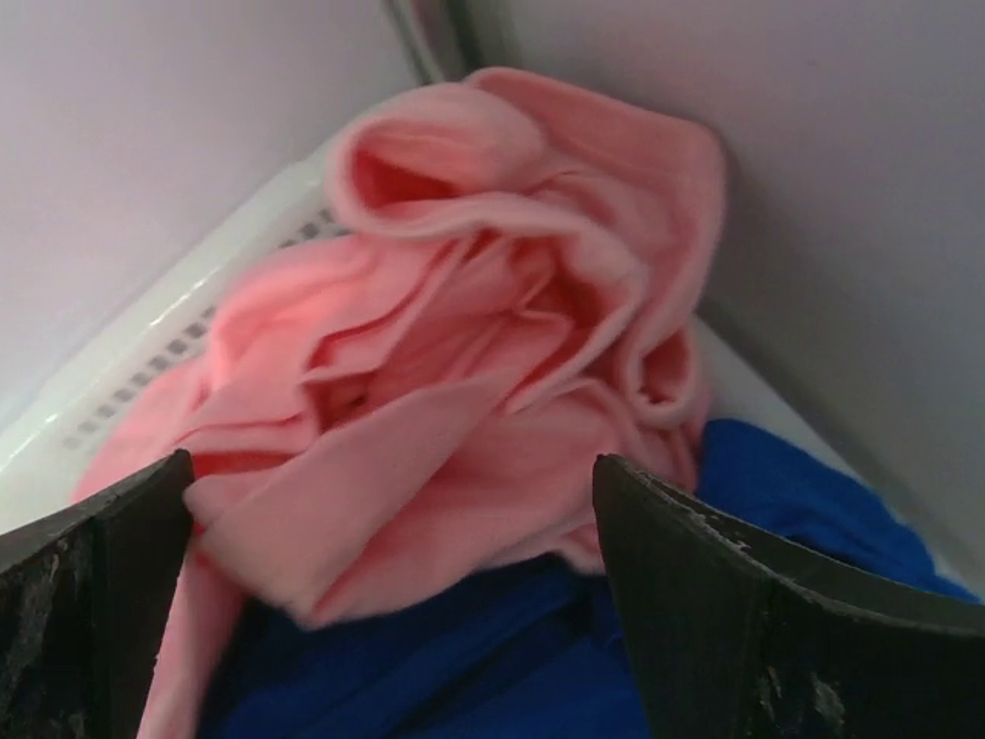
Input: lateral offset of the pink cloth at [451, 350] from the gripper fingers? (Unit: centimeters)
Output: right 1.4cm
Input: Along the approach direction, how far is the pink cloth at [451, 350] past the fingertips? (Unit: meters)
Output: about 0.032m
